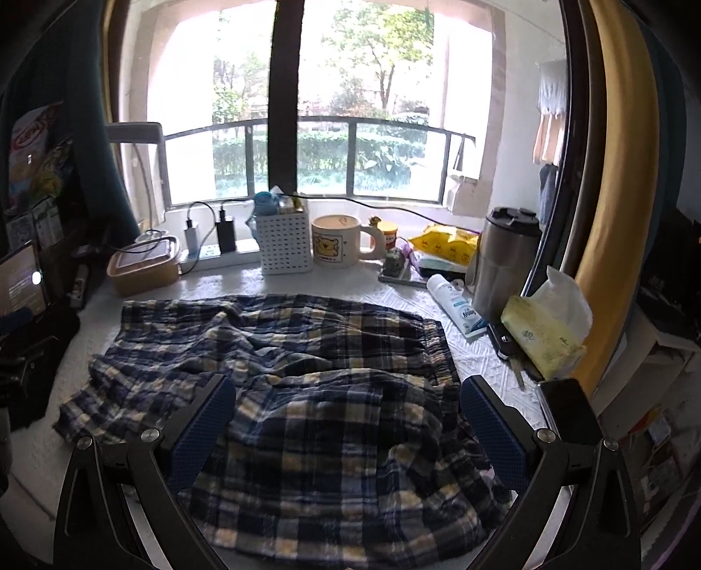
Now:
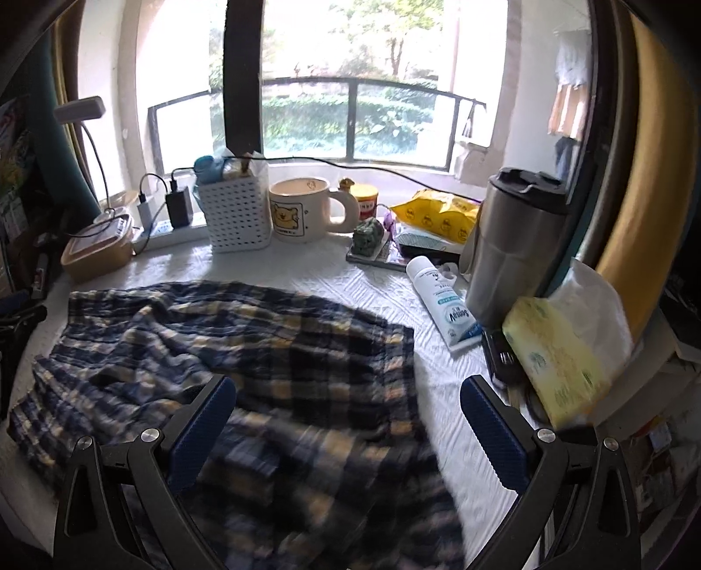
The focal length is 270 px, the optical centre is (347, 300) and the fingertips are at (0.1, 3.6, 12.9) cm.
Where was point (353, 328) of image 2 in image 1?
[401, 321]
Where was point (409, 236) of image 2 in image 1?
[426, 261]
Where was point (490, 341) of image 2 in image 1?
[493, 329]
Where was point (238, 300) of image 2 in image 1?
[308, 306]
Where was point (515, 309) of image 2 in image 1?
[509, 304]
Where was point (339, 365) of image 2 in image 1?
[397, 344]
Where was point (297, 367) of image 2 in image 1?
[367, 348]
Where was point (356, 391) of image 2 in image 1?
[411, 360]
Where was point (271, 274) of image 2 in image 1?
[323, 290]
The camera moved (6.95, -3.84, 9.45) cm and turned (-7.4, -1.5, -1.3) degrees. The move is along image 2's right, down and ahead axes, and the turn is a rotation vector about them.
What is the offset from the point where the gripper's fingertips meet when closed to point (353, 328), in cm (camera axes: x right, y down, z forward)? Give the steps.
Same point in image 1: (401, 321)
Lens distortion: small
With the camera's turn undone = (401, 321) rotated by (7.4, 1.5, 1.3) degrees = (408, 287)
Disparity in x = 408 - 353 = 55 px
Pixels from centre = 408 - 347 = 61 px
Depth = (focal length * move right - pixels from centre * move ahead) / disparity = (270 * 6.95 - 61 * 9.45) / 55 = (1876.5 - 576.45) / 55 = 1300.05 / 55 = 23.6 cm
Right of the camera = (x - centre x) * depth / focal length = (353 - 347) * 23.6 / 270 = 0.5 cm
Down from the camera = (y - centre y) * depth / focal length = (328 - 300) * 23.6 / 270 = 2.4 cm
Offset = (right, down, depth) - fingertips = (0.5, 2.4, 23.6) - (0.1, 3.6, 12.9) = (0.4, -1.2, 10.7) cm
Between the fingers? no
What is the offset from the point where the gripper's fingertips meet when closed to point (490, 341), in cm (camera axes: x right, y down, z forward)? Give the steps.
Same point in image 1: (493, 329)
Lens distortion: large, but it has little effect on this depth
With the camera's turn undone = (493, 329) rotated by (7.4, 1.5, 1.3) degrees = (501, 298)
Disparity in y = 298 - 341 = -43 px
Pixels from centre = 298 - 300 = -2 px
Depth = (focal length * move down - pixels from centre * move ahead) / disparity = (270 * (-3.84) - (-2) * 9.45) / (-43) = (-1036.8 - (-18.9)) / (-43) = -1017.9 / (-43) = 23.7 cm
Right of the camera ~ 14.0 cm
Down from the camera ~ 4.1 cm
Offset = (right, down, depth) - fingertips = (14.0, 4.1, 23.7) - (0.1, 3.6, 12.9) = (13.9, 0.5, 10.8) cm
Between the fingers? no
